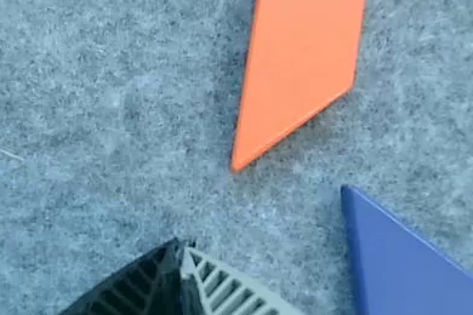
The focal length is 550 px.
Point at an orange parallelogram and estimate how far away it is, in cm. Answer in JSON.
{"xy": [307, 19], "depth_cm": 12.6}
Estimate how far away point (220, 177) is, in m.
0.132
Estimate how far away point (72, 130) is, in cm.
13.4
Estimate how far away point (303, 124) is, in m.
0.126
